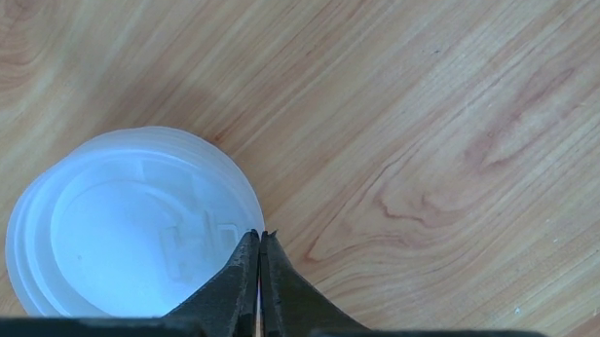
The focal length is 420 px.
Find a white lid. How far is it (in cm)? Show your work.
Position in the image: (131, 219)
Edge pixels: (22, 303), (225, 155)
Apparent size = sqrt((225 - 22)^2 + (303 - 155)^2) = 251 px
Physical size: about 10.1 cm
Distance = focal length * physical size / apparent size = 420 * 10.1 / 251 = 16.9 cm
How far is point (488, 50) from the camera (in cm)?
16.1
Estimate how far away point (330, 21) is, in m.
0.166
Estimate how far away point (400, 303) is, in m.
0.192
